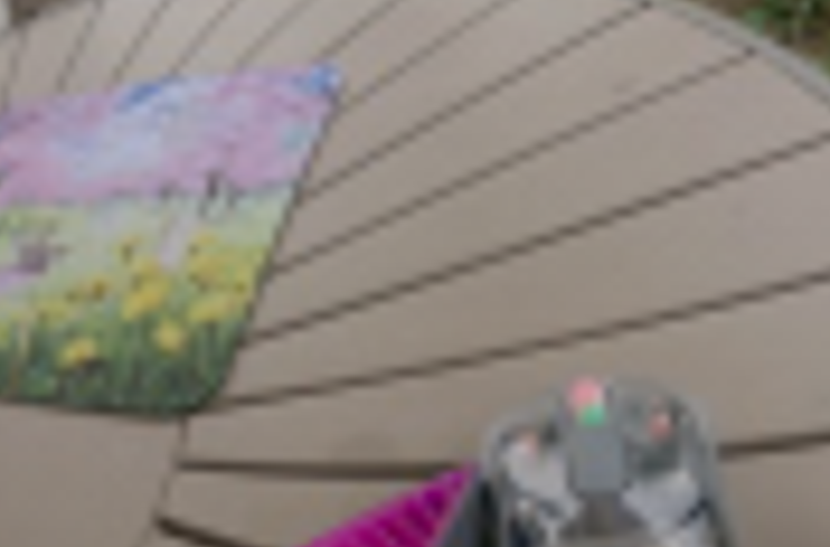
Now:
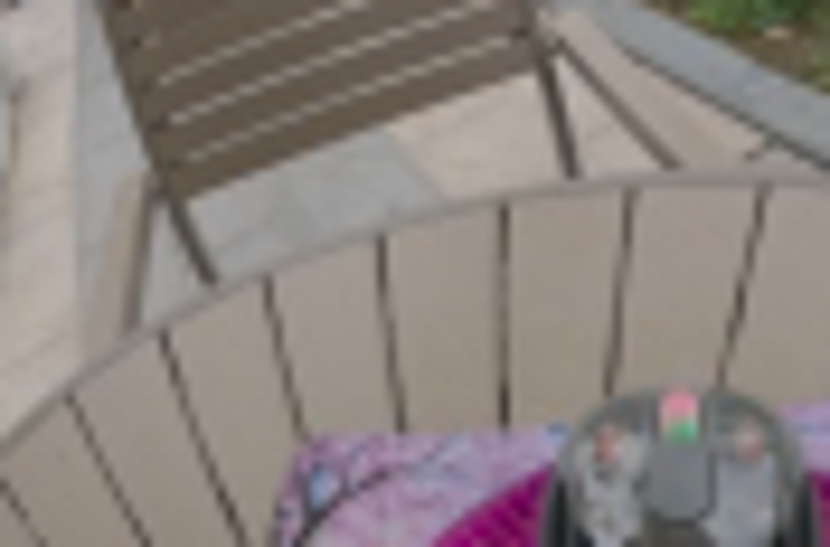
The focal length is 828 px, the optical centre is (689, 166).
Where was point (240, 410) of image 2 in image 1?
out of view
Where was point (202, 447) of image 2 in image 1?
out of view
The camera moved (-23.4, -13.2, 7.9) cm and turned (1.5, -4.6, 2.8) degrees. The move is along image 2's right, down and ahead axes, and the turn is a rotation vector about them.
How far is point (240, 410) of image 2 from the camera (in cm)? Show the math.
Same point in image 1: out of view, so can't triangulate
Estimated depth ≈ 36.1 cm
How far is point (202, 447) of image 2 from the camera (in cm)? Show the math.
Same point in image 1: out of view, so can't triangulate
Estimated depth ≈ 34.1 cm
